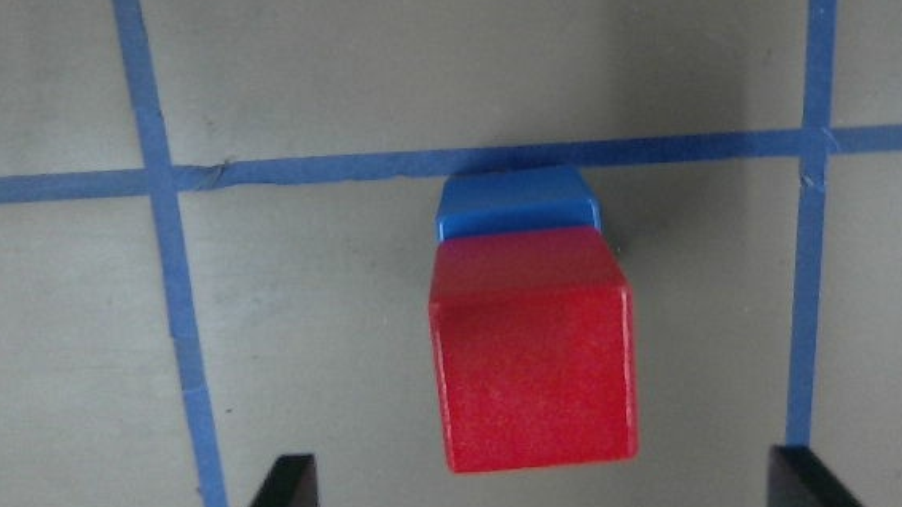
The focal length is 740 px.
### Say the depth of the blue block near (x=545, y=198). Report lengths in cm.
22.6 cm or so.

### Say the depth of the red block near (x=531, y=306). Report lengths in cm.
17.9 cm or so.

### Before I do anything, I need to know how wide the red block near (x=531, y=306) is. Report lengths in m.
Somewhere near 0.049 m.

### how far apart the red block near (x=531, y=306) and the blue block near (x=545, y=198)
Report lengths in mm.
55 mm

